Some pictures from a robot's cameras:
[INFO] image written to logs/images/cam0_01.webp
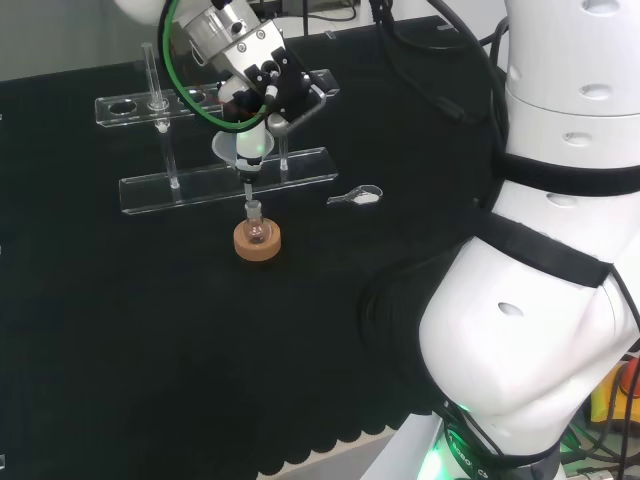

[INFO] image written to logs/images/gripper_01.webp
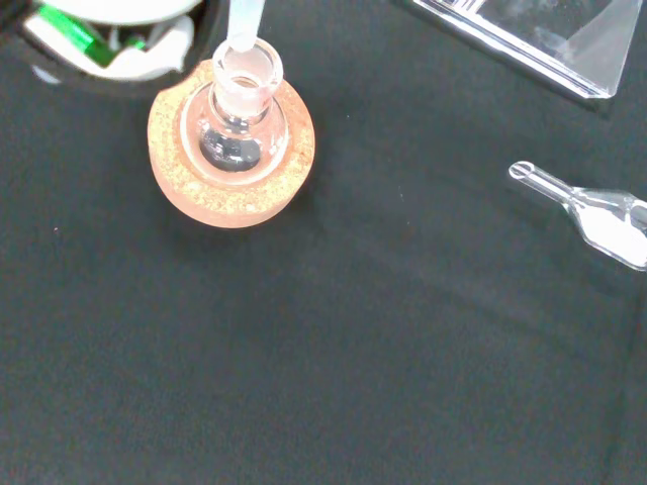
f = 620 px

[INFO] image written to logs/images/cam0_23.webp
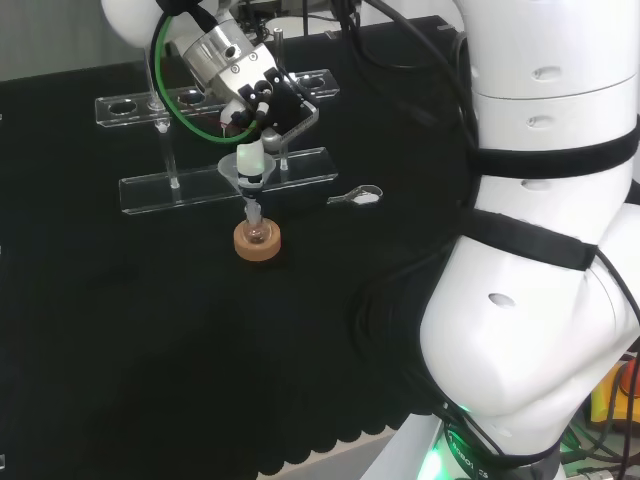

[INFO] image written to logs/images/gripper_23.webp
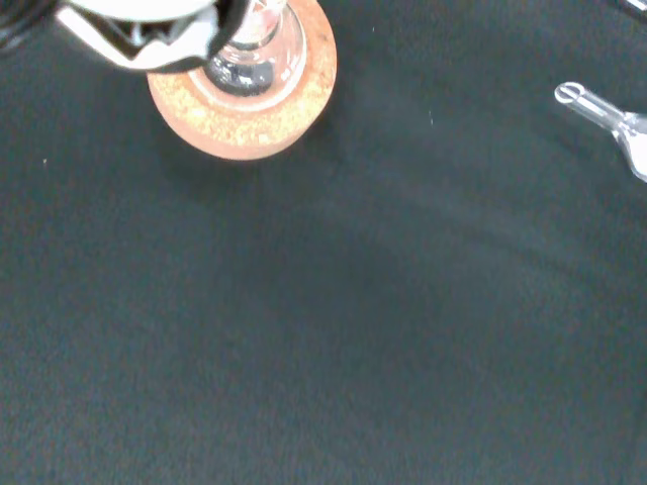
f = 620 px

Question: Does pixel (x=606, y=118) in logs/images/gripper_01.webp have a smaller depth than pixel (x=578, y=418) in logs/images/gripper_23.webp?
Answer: Nope.

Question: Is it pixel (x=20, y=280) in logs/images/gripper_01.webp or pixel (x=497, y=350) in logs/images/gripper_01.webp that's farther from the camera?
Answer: Pixel (x=497, y=350) in logs/images/gripper_01.webp.

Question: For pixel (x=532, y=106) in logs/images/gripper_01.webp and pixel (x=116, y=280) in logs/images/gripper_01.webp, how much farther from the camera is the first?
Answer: 82 millimetres.

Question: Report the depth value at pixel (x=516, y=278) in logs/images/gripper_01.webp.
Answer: 350 millimetres.

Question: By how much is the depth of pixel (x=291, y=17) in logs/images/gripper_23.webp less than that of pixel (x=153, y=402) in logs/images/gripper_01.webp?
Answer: 42 millimetres.

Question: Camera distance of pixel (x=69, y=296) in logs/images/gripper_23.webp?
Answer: 258 millimetres.

